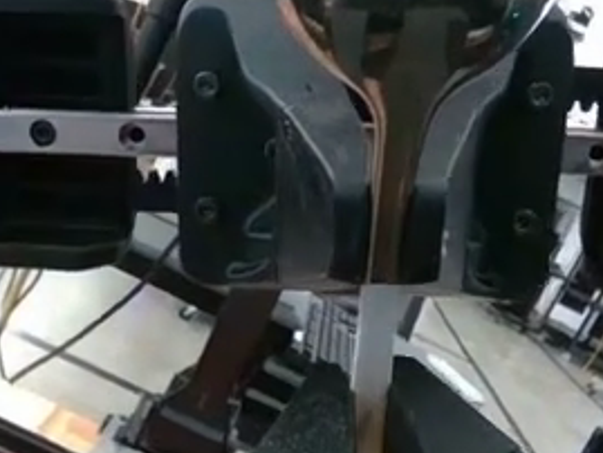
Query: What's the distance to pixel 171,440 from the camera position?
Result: Close to 64.8 centimeters.
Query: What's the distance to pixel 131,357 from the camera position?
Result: Close to 309.9 centimeters.
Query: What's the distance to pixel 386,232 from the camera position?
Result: Close to 9.0 centimeters.
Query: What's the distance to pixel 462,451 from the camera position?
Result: Close to 7.5 centimeters.
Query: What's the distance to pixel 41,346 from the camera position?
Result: Close to 281.8 centimeters.
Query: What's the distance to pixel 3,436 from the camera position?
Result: Close to 70.8 centimeters.
